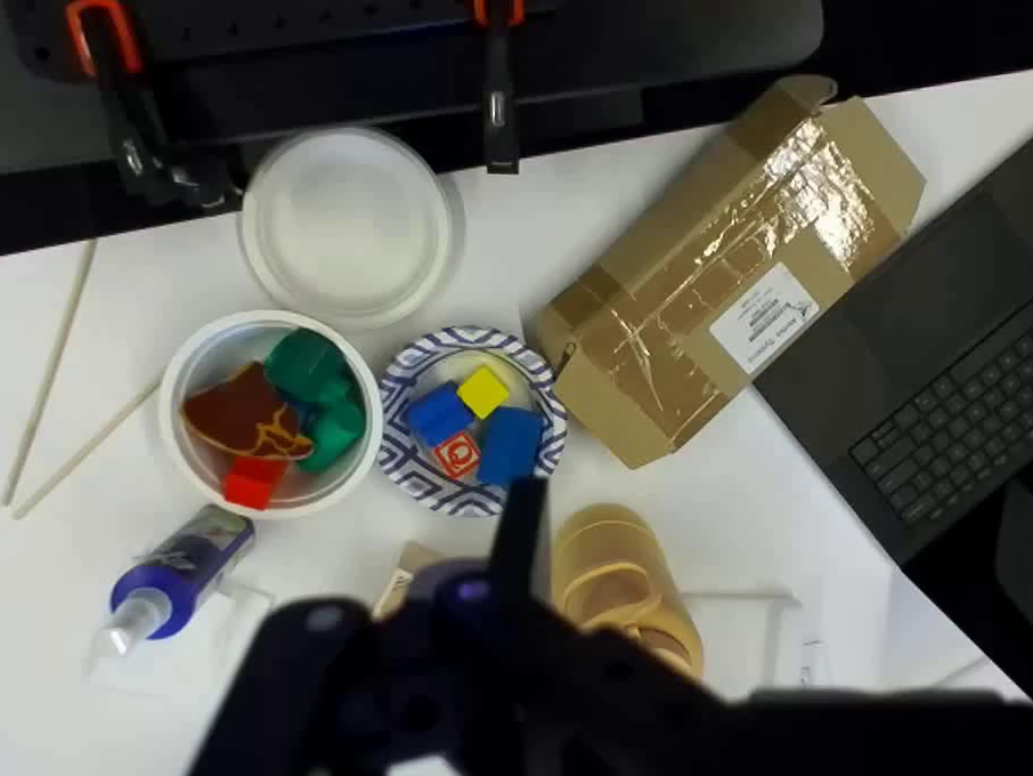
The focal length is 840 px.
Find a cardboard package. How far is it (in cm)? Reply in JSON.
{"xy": [735, 274], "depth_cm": 62.7}
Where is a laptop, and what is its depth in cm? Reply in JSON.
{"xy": [964, 354], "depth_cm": 71.7}
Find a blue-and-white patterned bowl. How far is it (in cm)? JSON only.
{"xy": [408, 477], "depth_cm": 66.2}
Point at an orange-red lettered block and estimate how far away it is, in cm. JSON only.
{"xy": [456, 454], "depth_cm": 65.8}
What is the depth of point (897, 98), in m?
0.671
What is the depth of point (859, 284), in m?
0.694
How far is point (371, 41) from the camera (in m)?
0.546
